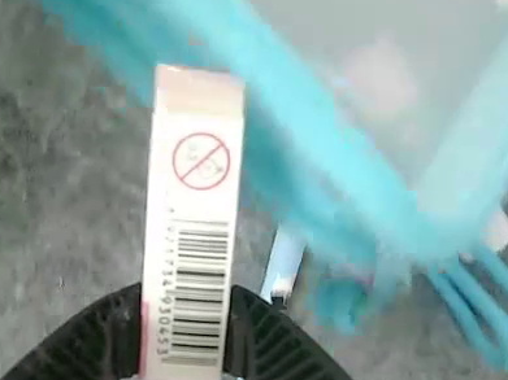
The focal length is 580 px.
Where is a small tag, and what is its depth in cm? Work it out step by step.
Location: (199, 104)
Endpoints: (146, 225), (234, 231)
Size in the image = √((234 - 146)² + (231 - 225)²) = 88 px
True size ≈ 1.6 cm
Distance = focal length × true size / size in the image = 580 × 1.6 / 88 = 10.5 cm
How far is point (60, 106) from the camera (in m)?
0.201
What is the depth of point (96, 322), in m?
0.112
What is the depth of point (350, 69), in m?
0.200
